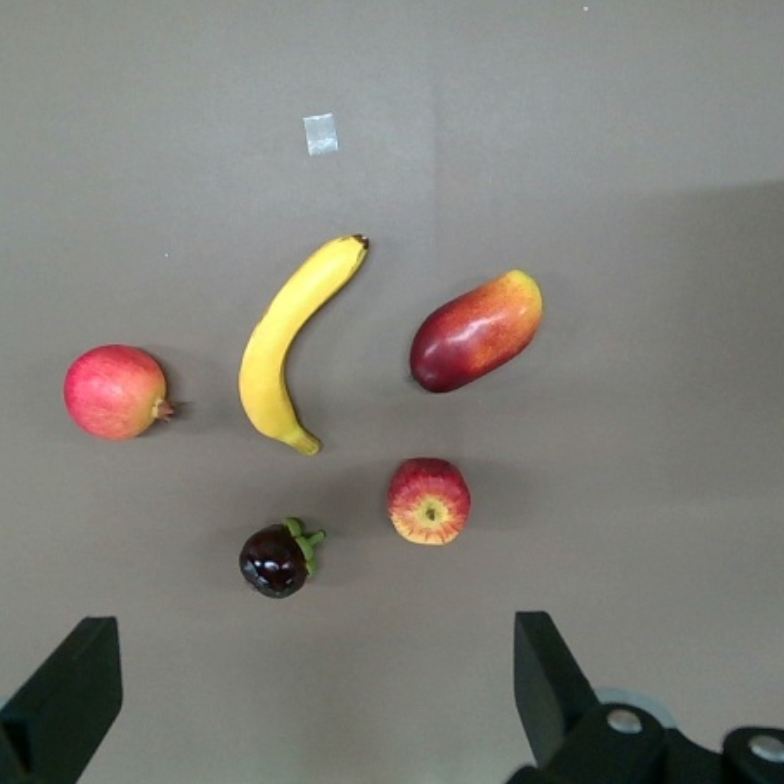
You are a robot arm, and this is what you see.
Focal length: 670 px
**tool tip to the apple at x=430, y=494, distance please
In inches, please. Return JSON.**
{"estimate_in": 15.1}

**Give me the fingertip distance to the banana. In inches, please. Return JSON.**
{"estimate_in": 15.5}

